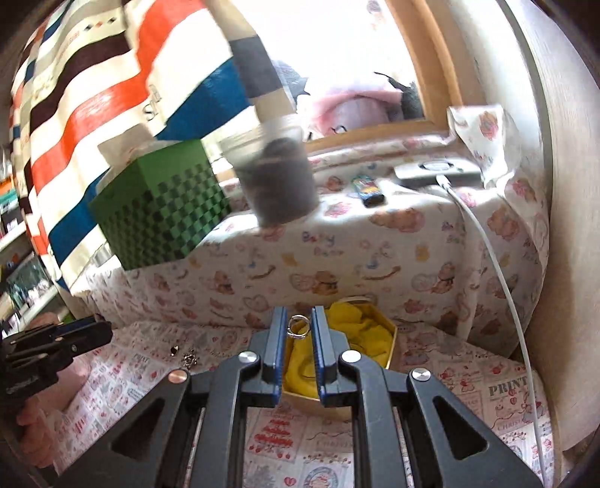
**Question:** depth of the surface at <141, 168>
Use cm. Don't use digits.
**Answer:** nineteen centimetres

**Question:** camera to the surface at <149, 250> distance pls
Use cm. Don't use digits.
**Answer:** twenty-six centimetres

**Question:** Find the real distance, not the image one, between the surface at <491, 239> and the surface at <149, 250>. Use cm. Don't use digits.
**Answer:** thirty-nine centimetres

**Question:** What is the direct line distance between the surface at <294, 244> and the surface at <123, 329>? Use cm. Don't use digits.
**Answer:** fifty-four centimetres

